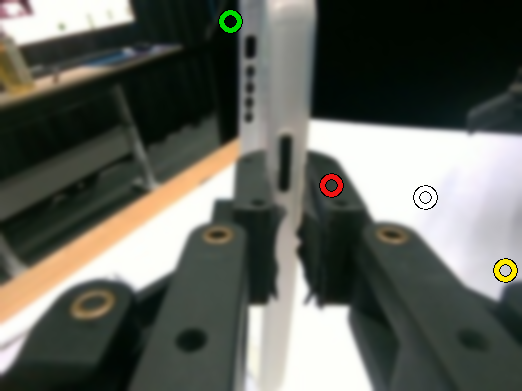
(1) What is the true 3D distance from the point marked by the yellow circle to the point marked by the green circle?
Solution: 51.9in.
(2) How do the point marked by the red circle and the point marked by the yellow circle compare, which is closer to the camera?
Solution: The point marked by the red circle.
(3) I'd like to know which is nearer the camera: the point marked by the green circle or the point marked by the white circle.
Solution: The point marked by the white circle.
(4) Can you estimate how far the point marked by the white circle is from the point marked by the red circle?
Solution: 15.1in.
